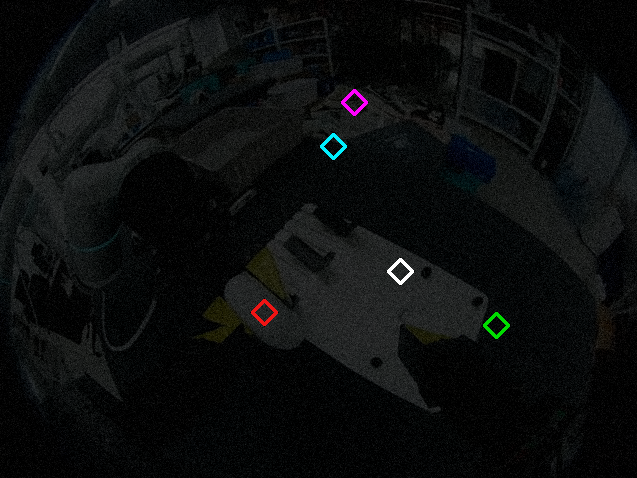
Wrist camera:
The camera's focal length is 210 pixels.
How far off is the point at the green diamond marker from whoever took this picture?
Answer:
Roughly 19.0 cm
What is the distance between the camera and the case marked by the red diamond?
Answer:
Roughly 10.2 cm
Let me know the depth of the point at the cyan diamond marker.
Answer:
Roughly 41.6 cm
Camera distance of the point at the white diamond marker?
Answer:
Roughly 24.3 cm
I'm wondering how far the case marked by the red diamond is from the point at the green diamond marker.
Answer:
Roughly 27.7 cm
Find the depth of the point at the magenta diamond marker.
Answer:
Roughly 91.0 cm
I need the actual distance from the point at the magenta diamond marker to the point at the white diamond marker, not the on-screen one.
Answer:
Roughly 105.6 cm
